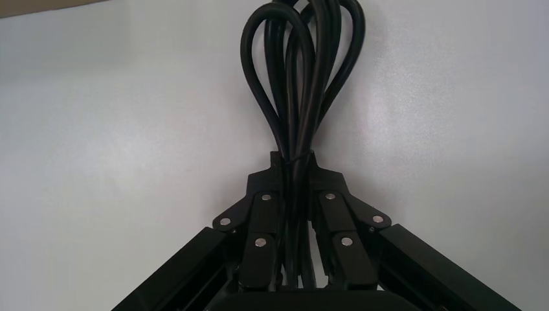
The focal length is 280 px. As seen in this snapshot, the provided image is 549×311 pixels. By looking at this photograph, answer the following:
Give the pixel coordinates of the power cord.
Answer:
(298, 78)

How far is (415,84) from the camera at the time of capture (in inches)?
6.44

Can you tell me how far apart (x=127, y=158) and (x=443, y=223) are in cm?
20.8

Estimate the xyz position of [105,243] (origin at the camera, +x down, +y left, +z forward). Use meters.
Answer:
(0.059, 0.120, 0.197)

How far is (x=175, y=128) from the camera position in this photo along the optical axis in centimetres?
18.1

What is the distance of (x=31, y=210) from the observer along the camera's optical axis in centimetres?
19.7

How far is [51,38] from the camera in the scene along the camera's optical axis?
17.7cm

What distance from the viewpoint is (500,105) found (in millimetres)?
162

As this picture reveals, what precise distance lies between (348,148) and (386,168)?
2.6 centimetres

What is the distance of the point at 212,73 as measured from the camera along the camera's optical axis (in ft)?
0.570

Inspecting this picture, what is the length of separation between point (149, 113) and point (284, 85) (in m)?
0.091

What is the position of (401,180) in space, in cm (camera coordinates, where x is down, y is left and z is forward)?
(1.3, -7.8, 17.3)

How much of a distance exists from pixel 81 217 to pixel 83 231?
0.011 metres

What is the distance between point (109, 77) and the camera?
7.03 inches

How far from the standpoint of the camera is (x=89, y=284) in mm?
203
